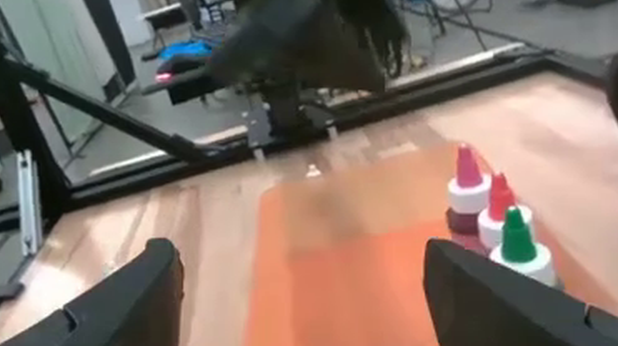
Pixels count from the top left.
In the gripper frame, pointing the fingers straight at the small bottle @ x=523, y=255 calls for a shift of 0.112m to the right and 0.068m down.
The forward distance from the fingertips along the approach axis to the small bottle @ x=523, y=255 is 0.119m.
